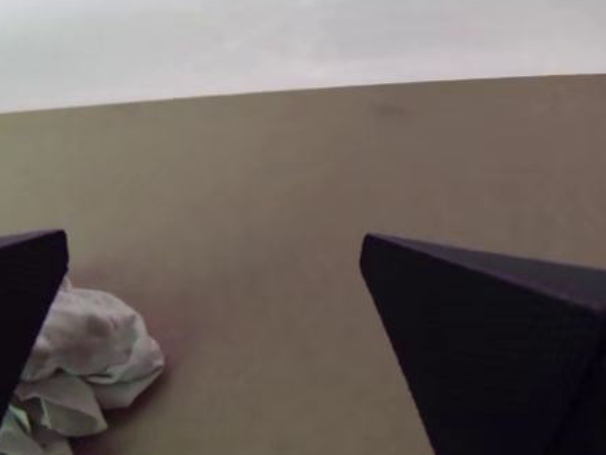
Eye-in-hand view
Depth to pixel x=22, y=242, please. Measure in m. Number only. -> 0.080
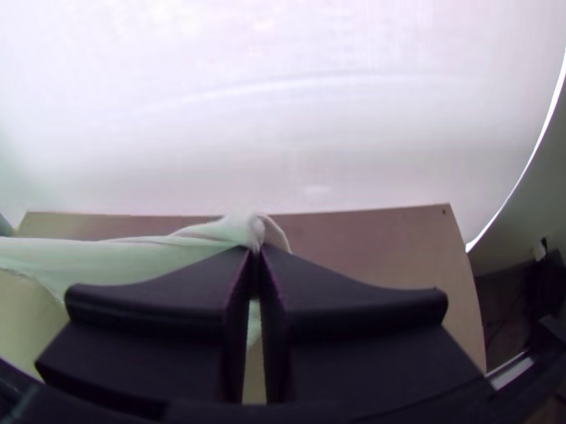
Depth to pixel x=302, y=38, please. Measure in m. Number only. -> 0.288
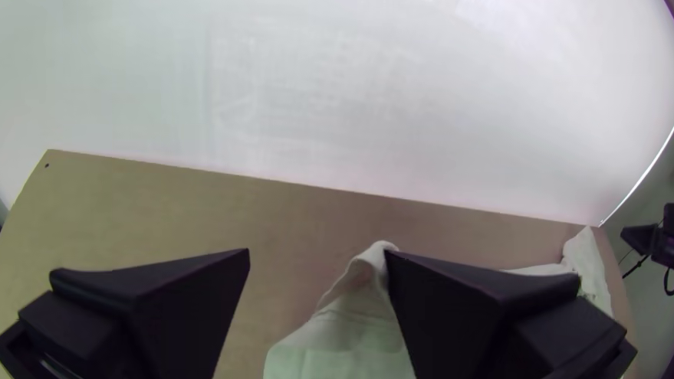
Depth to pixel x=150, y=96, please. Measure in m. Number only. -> 0.179
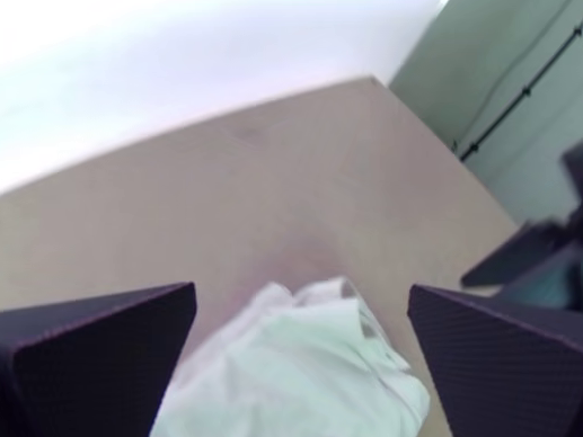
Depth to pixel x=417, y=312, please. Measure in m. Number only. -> 0.104
